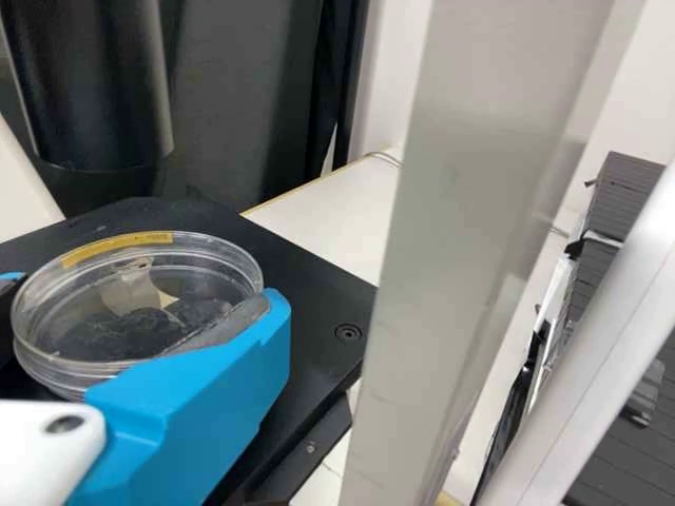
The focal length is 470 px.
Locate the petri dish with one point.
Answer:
(137,306)

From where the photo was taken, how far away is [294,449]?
0.153 m

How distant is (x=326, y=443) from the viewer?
15.6cm
